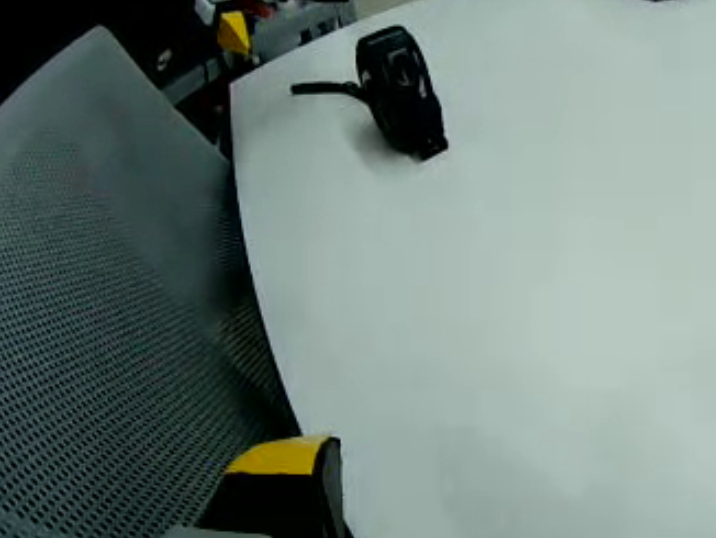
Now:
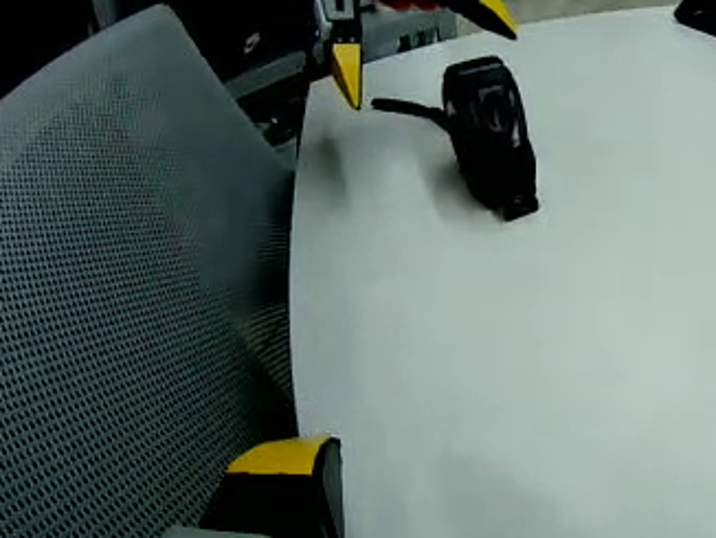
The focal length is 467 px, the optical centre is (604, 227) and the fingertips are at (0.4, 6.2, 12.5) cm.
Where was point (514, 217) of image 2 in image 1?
[429, 157]
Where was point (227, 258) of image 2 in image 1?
[191, 264]
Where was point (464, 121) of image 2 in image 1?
[377, 82]
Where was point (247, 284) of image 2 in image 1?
[212, 288]
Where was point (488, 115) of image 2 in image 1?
[397, 74]
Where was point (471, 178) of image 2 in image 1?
[387, 130]
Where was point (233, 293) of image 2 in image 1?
[201, 298]
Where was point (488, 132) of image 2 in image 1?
[398, 87]
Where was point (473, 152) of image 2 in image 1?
[387, 107]
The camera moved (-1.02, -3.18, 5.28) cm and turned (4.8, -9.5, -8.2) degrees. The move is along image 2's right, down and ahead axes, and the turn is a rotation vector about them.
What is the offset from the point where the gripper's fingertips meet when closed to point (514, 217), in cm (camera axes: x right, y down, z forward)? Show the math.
Match in image 1: (429, 157)
Lens distortion: too large to triangulate
Estimated depth: about 29.7 cm
Right of the camera = (x - centre x) * depth / focal length = (514 - 604) * 29.7 / 467 = -5.7 cm
Down from the camera = (y - centre y) * depth / focal length = (217 - 227) * 29.7 / 467 = -0.6 cm
From the fingertips = (right, down, depth) - fingertips = (-5.7, -0.6, 29.7) - (0.4, 6.2, 12.5) = (-6.1, -6.8, 17.2) cm
Between the fingers? no
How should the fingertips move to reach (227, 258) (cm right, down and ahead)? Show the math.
Match in image 1: (191, 264)
Lens distortion: too large to triangulate
Estimated depth: about 22.5 cm
Right of the camera: about -24.0 cm
Down from the camera: about 2.0 cm
From the fingertips = (right, down, depth) - fingertips = (-24.0, 2.0, 22.5) - (0.4, 6.2, 12.5) = (-24.4, -4.2, 10.0) cm
Between the fingers? no
